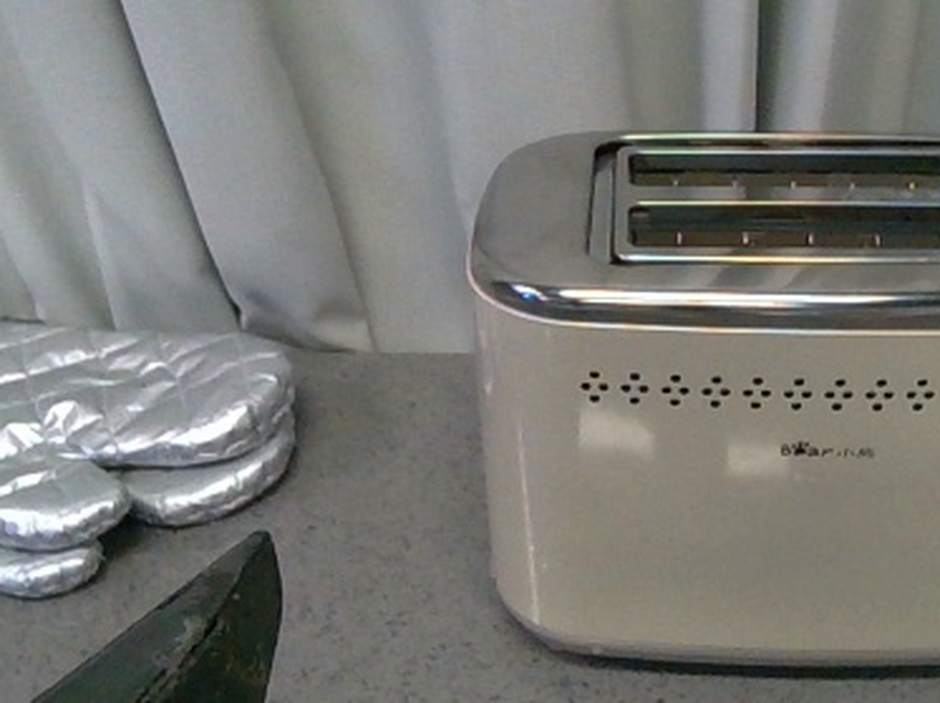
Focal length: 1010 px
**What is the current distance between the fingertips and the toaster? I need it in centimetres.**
Roughly 23.9 cm

